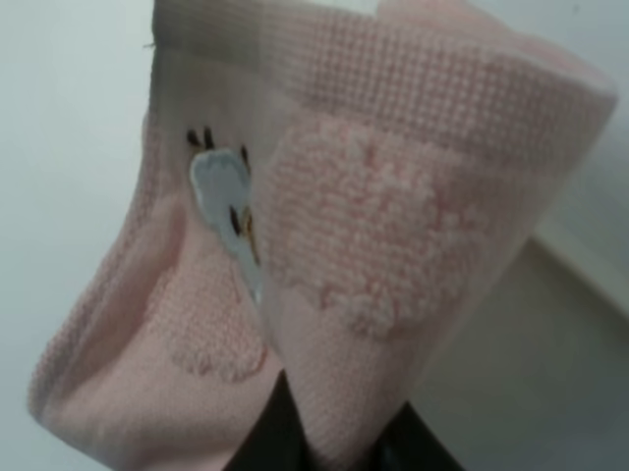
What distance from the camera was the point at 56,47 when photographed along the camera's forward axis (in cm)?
28.0

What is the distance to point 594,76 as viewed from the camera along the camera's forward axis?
17.7 centimetres

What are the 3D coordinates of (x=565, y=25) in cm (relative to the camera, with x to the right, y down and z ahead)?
(7.7, -6.6, 18.2)

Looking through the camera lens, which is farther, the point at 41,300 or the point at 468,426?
the point at 41,300

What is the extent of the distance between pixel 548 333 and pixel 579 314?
0.010 metres

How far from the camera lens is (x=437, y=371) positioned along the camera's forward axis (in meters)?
0.193

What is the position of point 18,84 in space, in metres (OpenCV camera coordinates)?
(-0.142, -0.075, 0.288)

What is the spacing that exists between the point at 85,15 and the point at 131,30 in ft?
0.098

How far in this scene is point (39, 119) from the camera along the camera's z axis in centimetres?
28.1

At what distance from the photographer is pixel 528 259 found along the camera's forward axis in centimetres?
18.2

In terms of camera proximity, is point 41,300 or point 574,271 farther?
point 41,300

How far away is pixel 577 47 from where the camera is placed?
0.180 metres

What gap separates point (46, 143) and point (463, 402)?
8.52 inches

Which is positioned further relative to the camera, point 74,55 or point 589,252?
point 74,55

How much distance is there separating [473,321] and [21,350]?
0.207 metres

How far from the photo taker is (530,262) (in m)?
0.182

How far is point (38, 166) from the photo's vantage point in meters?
0.280

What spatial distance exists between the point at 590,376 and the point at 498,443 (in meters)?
0.034

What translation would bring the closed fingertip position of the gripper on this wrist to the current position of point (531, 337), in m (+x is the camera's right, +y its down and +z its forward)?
(0.061, -0.002, 0.061)

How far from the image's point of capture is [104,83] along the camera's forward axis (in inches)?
10.49

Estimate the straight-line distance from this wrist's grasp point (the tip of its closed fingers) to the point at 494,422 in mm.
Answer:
86

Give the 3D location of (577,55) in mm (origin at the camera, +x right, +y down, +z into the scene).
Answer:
(79, -56, 180)

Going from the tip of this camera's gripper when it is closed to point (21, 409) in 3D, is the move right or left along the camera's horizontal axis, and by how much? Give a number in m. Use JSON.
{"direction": "left", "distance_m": 0.139}
